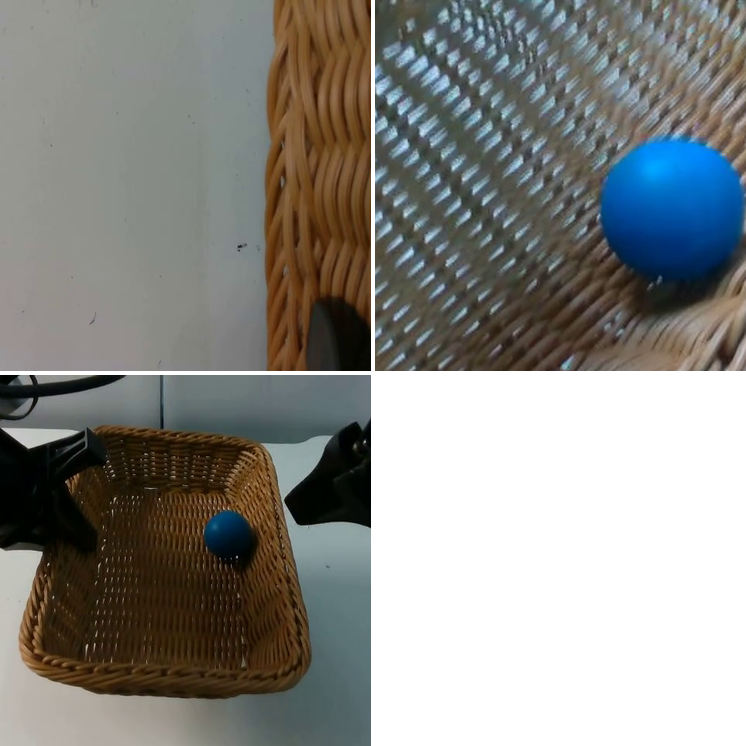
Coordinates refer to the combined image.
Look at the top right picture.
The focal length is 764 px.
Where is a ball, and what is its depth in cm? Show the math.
Position in the image: (673, 206)
Opposite edges: (599, 210), (745, 210)
Size in pixels = 745 - 599 = 146 px
True size ≈ 4.6 cm
Depth = focal length * true size / size in pixels = 764 * 4.6 / 146 = 24.1 cm
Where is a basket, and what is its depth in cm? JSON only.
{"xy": [378, 219], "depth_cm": 26.8}
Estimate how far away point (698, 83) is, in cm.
29.9
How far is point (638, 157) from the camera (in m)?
0.243
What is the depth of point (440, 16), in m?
0.271
